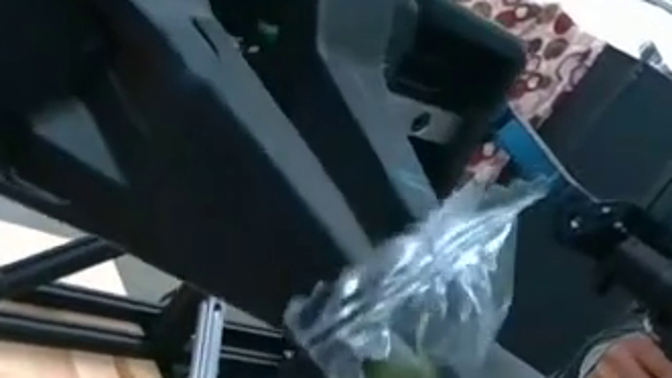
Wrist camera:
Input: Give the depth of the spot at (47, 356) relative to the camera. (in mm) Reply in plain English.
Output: From where the picture was taken, the spot at (47, 356) is about 586 mm away.
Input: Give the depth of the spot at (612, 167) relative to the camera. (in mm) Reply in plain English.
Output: From where the picture was taken, the spot at (612, 167) is about 2187 mm away.
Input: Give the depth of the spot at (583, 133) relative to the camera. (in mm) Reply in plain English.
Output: From where the picture was taken, the spot at (583, 133) is about 2267 mm away.
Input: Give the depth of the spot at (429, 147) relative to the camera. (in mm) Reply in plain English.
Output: From where the picture was taken, the spot at (429, 147) is about 181 mm away.
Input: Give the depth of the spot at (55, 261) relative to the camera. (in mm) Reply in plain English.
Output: From where the picture was taken, the spot at (55, 261) is about 546 mm away.
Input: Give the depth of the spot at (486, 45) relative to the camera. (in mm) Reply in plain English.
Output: From where the picture was taken, the spot at (486, 45) is about 171 mm away.
